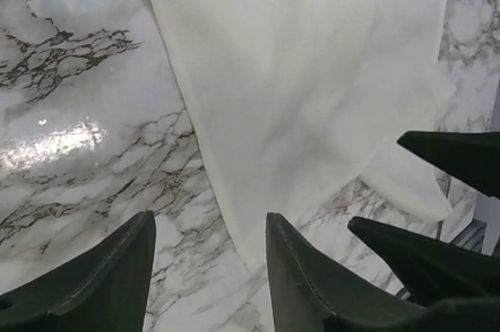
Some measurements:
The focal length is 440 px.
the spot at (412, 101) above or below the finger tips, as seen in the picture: above
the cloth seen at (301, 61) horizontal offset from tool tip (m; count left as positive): -0.06
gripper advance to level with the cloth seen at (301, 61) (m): 0.18
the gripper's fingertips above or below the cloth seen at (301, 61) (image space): below
